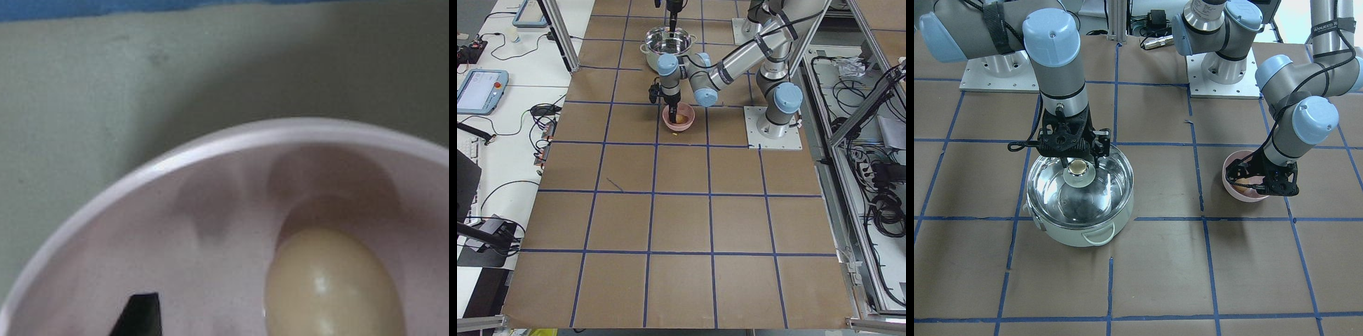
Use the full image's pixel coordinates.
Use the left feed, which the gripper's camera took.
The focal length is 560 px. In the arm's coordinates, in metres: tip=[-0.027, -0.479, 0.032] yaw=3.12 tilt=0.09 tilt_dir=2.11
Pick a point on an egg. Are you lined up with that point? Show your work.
Egg: at (332, 311)
Going straight down, the gripper lands at: (325, 294)
Error right in the picture ≈ 0.002 m
Error up in the picture ≈ -0.005 m
Picture right, in the arm's axes = (cos(yaw), sin(yaw)) = (cos(3.12), sin(3.12)) = (-1.000, 0.022)
Picture up, in the arm's axes = (-sin(yaw), cos(yaw)) = (-0.022, -1.000)
Move = error right × picture right + error up × picture up = 0.002 × (-1.000, 0.022) + (-0.005) × (-0.022, -1.000) = (-0.002, 0.005) m
Goal = tip + move = (-0.027, -0.479) + (-0.002, 0.005) = (-0.029, -0.474) m
Length of the move = √((-0.002)² + 0.005²) = 0.005 m
Lined up (within 0.02 m)? 0.005 < 0.02, so yes
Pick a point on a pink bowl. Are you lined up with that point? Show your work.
Pink bowl: at (196, 225)
Going straight down, the gripper lands at: (325, 294)
Error right in the picture ≈ -0.039 m
Error up in the picture ≈ 0.014 m
Picture right, in the arm's axes = (cos(yaw), sin(yaw)) = (cos(3.12), sin(3.12)) = (-1.000, 0.022)
Picture up, in the arm's axes = (-sin(yaw), cos(yaw)) = (-0.022, -1.000)
Move = error right × picture right + error up × picture up = -0.039 × (-1.000, 0.022) + 0.014 × (-0.022, -1.000) = (0.039, -0.015) m
Goal = tip + move = (-0.027, -0.479) + (0.039, -0.015) = (0.012, -0.494) m
Length of the move = √(0.039² + (-0.015)²) = 0.042 m
Lined up (within 0.02 m)? 0.042 ≥ 0.02, so no
